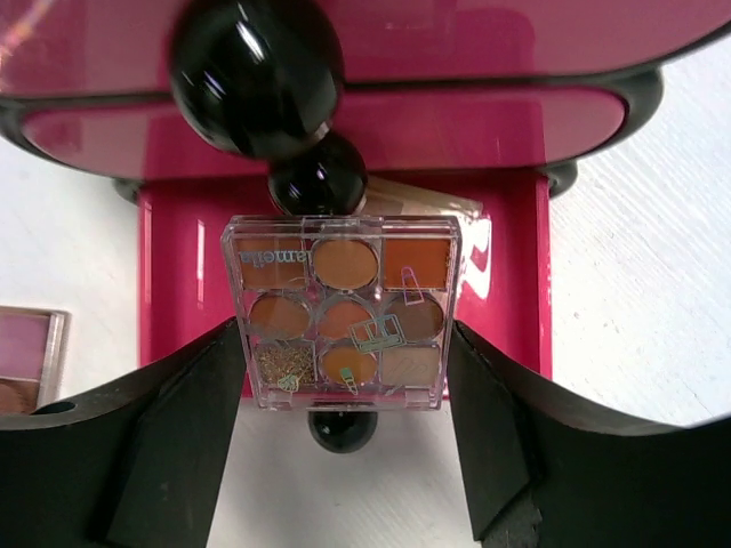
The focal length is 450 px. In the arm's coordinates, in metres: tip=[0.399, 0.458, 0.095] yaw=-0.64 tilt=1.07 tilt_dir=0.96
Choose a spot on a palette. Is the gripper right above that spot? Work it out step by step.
Palette: at (344, 299)
Where the gripper would land: (346, 330)
Gap right in the image ≈ 0.002 m
Gap up in the image ≈ 0.006 m
Image right, in the arm's axes = (cos(yaw), sin(yaw)) = (cos(-0.64), sin(-0.64)) = (0.802, -0.597)
Image up, in the arm's axes = (-sin(yaw), cos(yaw)) = (0.597, 0.802)
Move = gap right × image right + gap up × image up = 0.002 × (0.802, -0.597) + 0.006 × (0.597, 0.802) = (0.005, 0.004) m
New position = tip + move = (0.399, 0.458) + (0.005, 0.004) = (0.404, 0.462) m
Distance to move = √(0.005² + 0.004²) = 0.006 m
Lined up (within 0.02 m)? 0.006 < 0.02, so yes
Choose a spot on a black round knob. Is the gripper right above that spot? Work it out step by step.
Black round knob: at (255, 63)
Where the gripper would land: (346, 330)
Gap right in the image ≈ -0.006 m
Gap up in the image ≈ 0.034 m
Image right, in the arm's axes = (cos(yaw), sin(yaw)) = (cos(-0.64), sin(-0.64)) = (0.802, -0.597)
Image up, in the arm's axes = (-sin(yaw), cos(yaw)) = (0.597, 0.802)
Move = gap right × image right + gap up × image up = -0.006 × (0.802, -0.597) + 0.034 × (0.597, 0.802) = (0.015, 0.031) m
New position = tip + move = (0.399, 0.458) + (0.015, 0.031) = (0.414, 0.489) m
Distance to move = √(0.015² + 0.031²) = 0.034 m
Lined up (within 0.02 m)? 0.034 ≥ 0.02, so no
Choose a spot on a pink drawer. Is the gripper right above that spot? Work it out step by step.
Pink drawer: at (465, 128)
Where the gripper would land: (346, 330)
Gap right in the image ≈ 0.037 m
Gap up in the image ≈ 0.056 m
Image right, in the arm's axes = (cos(yaw), sin(yaw)) = (cos(-0.64), sin(-0.64)) = (0.802, -0.597)
Image up, in the arm's axes = (-sin(yaw), cos(yaw)) = (0.597, 0.802)
Move = gap right × image right + gap up × image up = 0.037 × (0.802, -0.597) + 0.056 × (0.597, 0.802) = (0.063, 0.023) m
New position = tip + move = (0.399, 0.458) + (0.063, 0.023) = (0.462, 0.481) m
Distance to move = √(0.063² + 0.023²) = 0.067 m
Lined up (within 0.02 m)? 0.067 ≥ 0.02, so no
